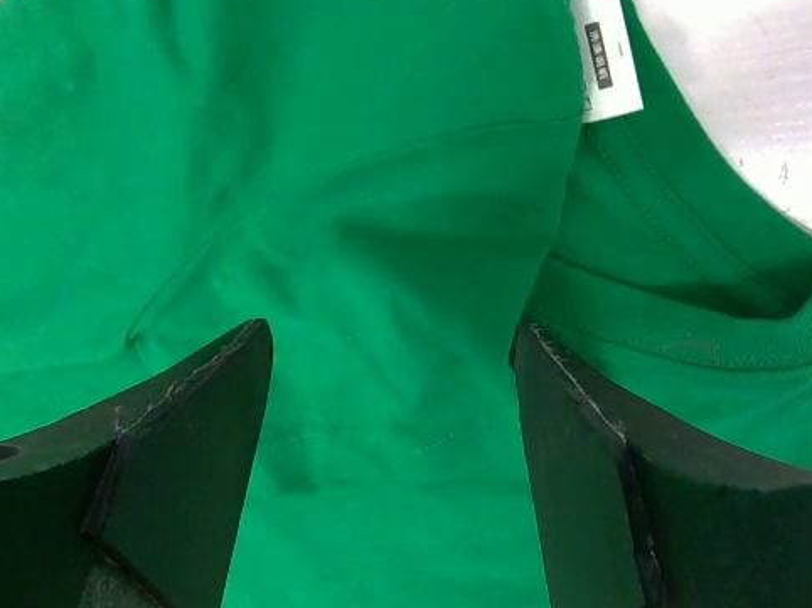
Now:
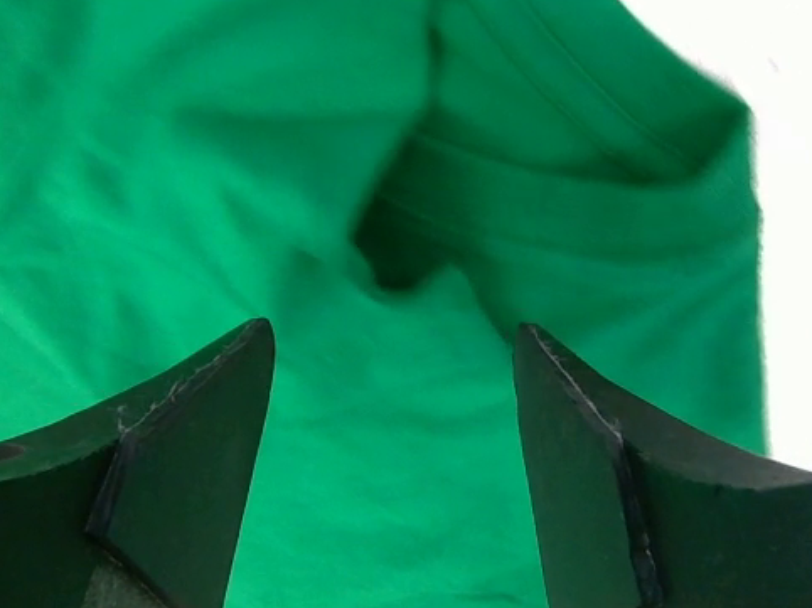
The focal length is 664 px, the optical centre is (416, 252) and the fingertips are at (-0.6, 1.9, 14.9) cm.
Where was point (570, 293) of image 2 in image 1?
[668, 392]
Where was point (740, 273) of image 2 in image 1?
out of view
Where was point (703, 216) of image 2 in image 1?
[791, 340]
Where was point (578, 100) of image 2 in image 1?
[688, 239]
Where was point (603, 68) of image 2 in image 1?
[712, 216]
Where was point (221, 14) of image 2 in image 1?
[391, 154]
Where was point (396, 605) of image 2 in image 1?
out of view
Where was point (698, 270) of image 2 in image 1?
[784, 383]
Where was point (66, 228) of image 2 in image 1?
[226, 309]
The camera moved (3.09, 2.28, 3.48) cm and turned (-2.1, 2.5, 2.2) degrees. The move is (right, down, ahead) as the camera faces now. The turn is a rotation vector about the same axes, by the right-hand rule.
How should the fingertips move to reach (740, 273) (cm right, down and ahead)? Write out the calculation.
Match in image 1: out of view, so can't triangulate
Estimated depth ≈ 16.1 cm
Right of the camera = (x - centre x) · depth / focal length = (740 - 416) · 16.1 / 664 = 7.9 cm
Down from the camera = (y - centre y) · depth / focal length = (273 - 252) · 16.1 / 664 = 0.5 cm
Offset = (right, down, depth) - fingertips = (7.9, 0.5, 16.1) - (-0.6, 1.9, 14.9) = (8.5, -1.4, 1.2) cm
Would the fingertips close on that exact spot? no
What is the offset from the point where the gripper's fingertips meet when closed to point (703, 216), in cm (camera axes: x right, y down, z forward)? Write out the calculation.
Match in image 1: (791, 340)
Lens distortion: small
With the camera's turn undone = (791, 340) rotated by (2.1, -2.5, -2.2) degrees = (755, 300)
Shift in y = 300 - 216 = 84 px
Pixels from centre = 300 - 252 = 48 px
Depth = (focal length · move down - pixels from centre · move ahead) / shift = (664 · 2.28 - 48 · 3.48) / 84 = (1513.92 - 167.04) / 84 = 1346.88 / 84 = 16.0 cm
Right of the camera = (x - centre x) · depth / focal length = (703 - 416) · 16.0 / 664 = 6.9 cm
Down from the camera = (y - centre y) · depth / focal length = (216 - 252) · 16.0 / 664 = -0.9 cm
Offset = (right, down, depth) - fingertips = (6.9, -0.9, 16.0) - (-0.6, 1.9, 14.9) = (7.5, -2.8, 1.1) cm
Would the fingertips close on that exact spot? no
